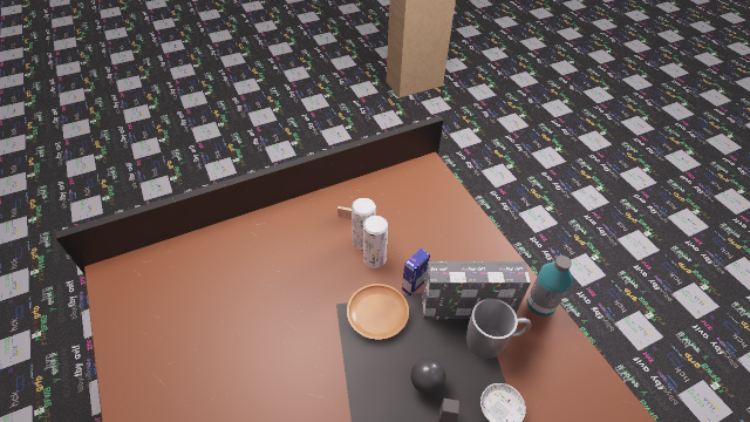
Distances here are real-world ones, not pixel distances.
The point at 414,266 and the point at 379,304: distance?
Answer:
128 millimeters.
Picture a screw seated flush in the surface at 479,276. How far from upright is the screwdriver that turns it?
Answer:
0 deg.
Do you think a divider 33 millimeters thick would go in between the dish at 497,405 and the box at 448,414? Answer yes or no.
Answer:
Yes.
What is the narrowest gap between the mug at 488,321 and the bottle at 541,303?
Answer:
67 millimeters.
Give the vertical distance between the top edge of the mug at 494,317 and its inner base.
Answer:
95 millimeters.
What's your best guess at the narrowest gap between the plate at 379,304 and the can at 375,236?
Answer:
48 millimeters.
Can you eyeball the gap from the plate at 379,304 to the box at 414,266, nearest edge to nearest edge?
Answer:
15 millimeters.
